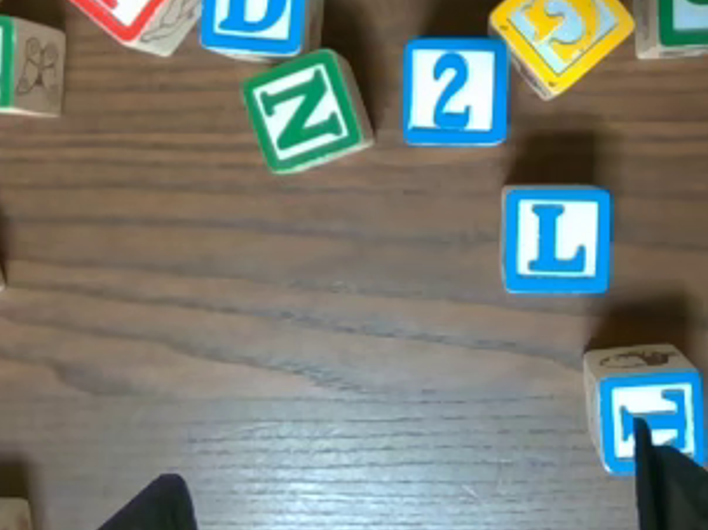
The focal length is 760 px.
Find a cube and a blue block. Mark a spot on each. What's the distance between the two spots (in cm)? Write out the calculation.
Cube: pixel (556, 216), depth ≈ 21.9 cm
Blue block: pixel (458, 87), depth ≈ 21.7 cm
Difference in the image plane ≈ 4.6 cm
Depth difference = 21.9 - 21.7 = 0.2 cm
Straight-line distance = √(difference in the image plane² + depth difference²) = √(4.6² + 0.2²) = 4.6 cm
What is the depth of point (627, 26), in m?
0.210
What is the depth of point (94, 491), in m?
0.276
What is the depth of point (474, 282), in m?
0.254
